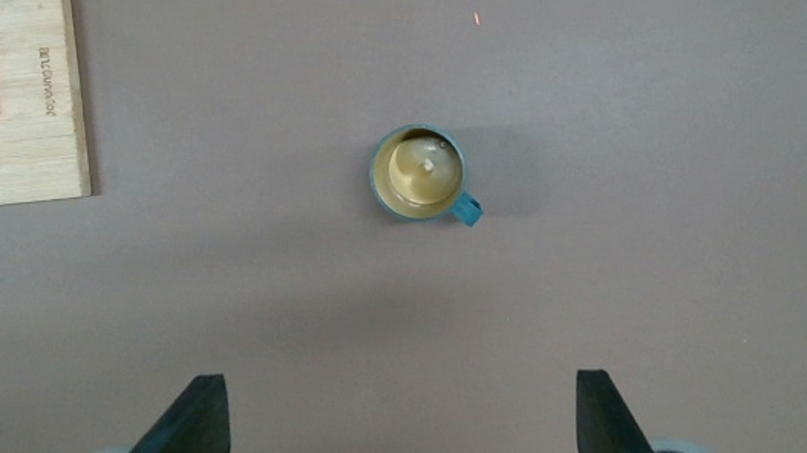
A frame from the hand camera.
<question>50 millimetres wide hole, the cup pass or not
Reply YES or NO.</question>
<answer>NO</answer>
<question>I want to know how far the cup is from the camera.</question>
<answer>about 591 millimetres</answer>
